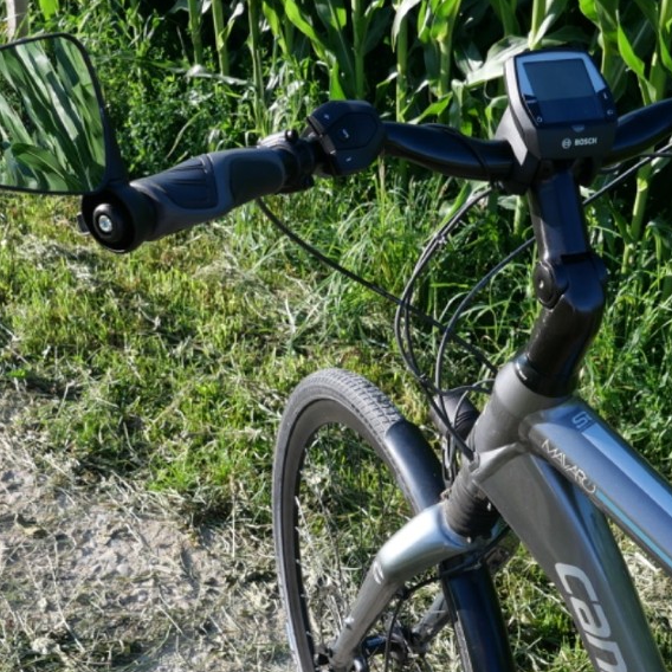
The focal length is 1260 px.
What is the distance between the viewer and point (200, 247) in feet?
13.6

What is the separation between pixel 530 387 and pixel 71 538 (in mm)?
1873

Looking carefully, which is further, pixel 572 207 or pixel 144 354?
pixel 144 354

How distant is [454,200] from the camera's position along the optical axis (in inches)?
152

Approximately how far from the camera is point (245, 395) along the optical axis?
347 cm

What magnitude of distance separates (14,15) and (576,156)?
12.8 feet

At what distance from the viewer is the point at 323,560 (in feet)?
9.05

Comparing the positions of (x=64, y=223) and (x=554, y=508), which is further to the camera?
(x=64, y=223)

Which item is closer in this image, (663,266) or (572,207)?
(572,207)

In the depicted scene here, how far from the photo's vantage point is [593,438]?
5.05 feet

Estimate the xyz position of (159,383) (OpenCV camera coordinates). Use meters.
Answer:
(-0.50, 0.14, 3.59)

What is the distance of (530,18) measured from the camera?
3799 millimetres

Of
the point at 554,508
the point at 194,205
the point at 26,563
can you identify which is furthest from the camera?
the point at 26,563

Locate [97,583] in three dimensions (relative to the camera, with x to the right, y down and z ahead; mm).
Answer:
(-571, 595, 3021)

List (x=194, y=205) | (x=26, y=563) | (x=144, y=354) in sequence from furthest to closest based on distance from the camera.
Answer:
1. (x=144, y=354)
2. (x=26, y=563)
3. (x=194, y=205)

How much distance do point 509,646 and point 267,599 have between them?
1.20 meters

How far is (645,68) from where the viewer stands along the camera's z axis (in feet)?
10.8

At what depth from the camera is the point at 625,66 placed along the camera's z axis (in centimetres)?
338

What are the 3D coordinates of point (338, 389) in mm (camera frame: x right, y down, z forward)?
(6, 99, 2297)

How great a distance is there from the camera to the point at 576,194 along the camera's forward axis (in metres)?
1.43

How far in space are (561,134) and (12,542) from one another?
7.12ft

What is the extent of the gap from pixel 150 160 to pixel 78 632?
2.01 m

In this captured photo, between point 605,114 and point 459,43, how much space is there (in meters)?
2.51
